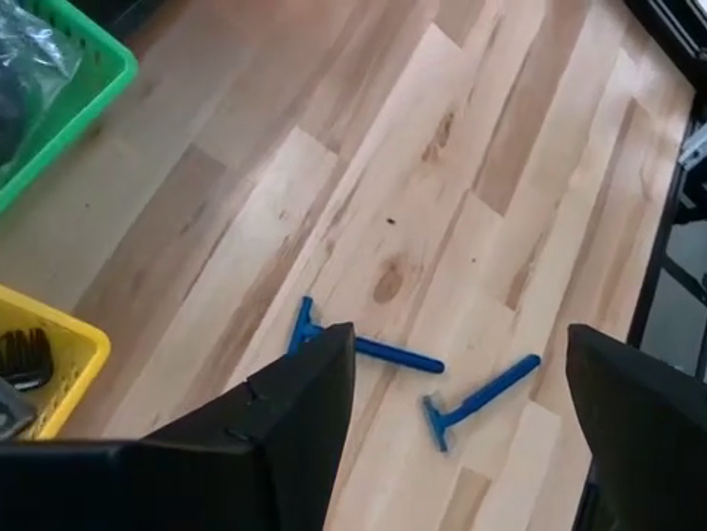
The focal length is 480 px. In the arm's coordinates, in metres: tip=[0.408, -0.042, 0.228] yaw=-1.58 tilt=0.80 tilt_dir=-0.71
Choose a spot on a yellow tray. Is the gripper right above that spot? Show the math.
Yellow tray: pixel (83, 353)
Going straight down, the gripper lands at: (240, 370)
Gap right in the picture ≈ -0.077 m
Gap up in the picture ≈ 0.006 m
Picture right, in the arm's axes = (cos(yaw), sin(yaw)) = (cos(-1.58), sin(-1.58)) = (-0.009, -1.000)
Picture up, in the arm's axes = (-sin(yaw), cos(yaw)) = (1.000, -0.009)
Move = gap right · picture right + gap up · picture up = -0.077 · (-0.009, -1.000) + 0.006 · (1.000, -0.009) = (0.007, 0.077) m
Target = tip + move = (0.408, -0.042) + (0.007, 0.077) = (0.415, 0.035) m
Distance to move = √(0.007² + 0.077²) = 0.077 m
Lined up (within 0.02 m)? 0.077 ≥ 0.02, so no
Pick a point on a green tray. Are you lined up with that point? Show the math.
Green tray: pixel (106, 73)
Going straight down, the gripper lands at: (240, 370)
Gap right in the picture ≈ -0.084 m
Gap up in the picture ≈ 0.134 m
Picture right, in the arm's axes = (cos(yaw), sin(yaw)) = (cos(-1.58), sin(-1.58)) = (-0.009, -1.000)
Picture up, in the arm's axes = (-sin(yaw), cos(yaw)) = (1.000, -0.009)
Move = gap right · picture right + gap up · picture up = -0.084 · (-0.009, -1.000) + 0.134 · (1.000, -0.009) = (0.135, 0.083) m
Target = tip + move = (0.408, -0.042) + (0.135, 0.083) = (0.543, 0.041) m
Distance to move = √(0.135² + 0.083²) = 0.158 m
Lined up (within 0.02 m)? 0.158 ≥ 0.02, so no
